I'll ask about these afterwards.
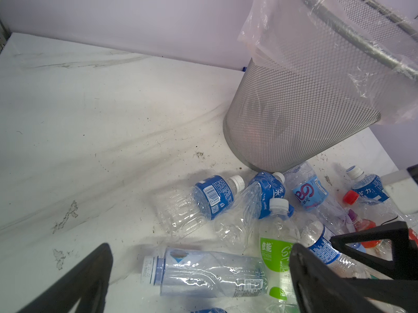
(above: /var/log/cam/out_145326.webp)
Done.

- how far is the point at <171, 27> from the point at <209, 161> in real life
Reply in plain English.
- I'd say 14.6 inches.
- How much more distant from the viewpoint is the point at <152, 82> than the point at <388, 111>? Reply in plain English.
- I'd say 7.8 inches.
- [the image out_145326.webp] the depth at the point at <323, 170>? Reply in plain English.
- 19.7 inches or so.
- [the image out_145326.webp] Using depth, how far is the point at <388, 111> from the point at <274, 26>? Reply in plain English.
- About 7.6 inches apart.
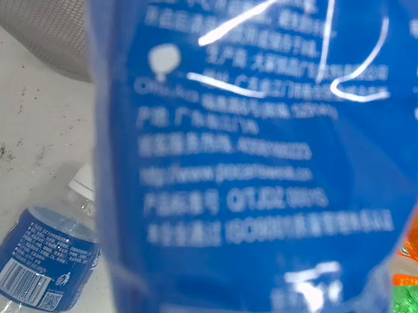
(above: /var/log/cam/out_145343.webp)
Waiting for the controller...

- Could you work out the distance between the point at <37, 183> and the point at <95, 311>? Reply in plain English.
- 4.4 inches or so.
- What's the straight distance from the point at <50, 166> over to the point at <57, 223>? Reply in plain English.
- It's about 3.4 inches.
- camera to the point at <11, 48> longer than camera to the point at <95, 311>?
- yes
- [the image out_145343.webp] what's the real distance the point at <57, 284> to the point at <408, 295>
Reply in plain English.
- Somewhere around 9.8 inches.
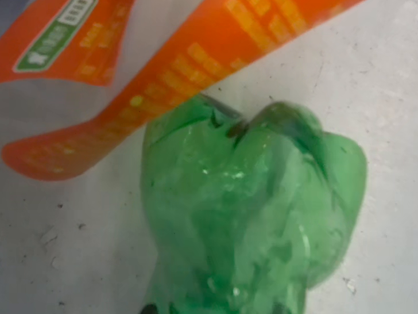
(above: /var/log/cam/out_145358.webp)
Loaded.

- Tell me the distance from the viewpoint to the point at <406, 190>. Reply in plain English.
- It's roughly 5.4 inches from the lens.
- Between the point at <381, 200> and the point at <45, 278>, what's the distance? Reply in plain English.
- Somewhere around 4.9 inches.
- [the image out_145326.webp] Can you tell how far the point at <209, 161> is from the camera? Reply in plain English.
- Somewhere near 15.5 inches.
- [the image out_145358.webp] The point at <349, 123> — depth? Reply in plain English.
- About 5.3 inches from the camera.
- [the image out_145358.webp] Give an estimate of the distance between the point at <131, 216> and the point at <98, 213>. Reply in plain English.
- Around 0.5 inches, point to point.
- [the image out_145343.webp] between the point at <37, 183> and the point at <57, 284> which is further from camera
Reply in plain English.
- The farther one is the point at <37, 183>.
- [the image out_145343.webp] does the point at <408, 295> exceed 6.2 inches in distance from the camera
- yes
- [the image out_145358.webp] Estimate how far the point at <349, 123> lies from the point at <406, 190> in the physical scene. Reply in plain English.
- About 1.2 inches, straight-line.
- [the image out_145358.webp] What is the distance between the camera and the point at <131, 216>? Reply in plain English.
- Roughly 5.7 inches from the viewpoint.
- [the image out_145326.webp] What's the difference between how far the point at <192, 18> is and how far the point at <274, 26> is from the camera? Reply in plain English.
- Roughly 9.1 inches.
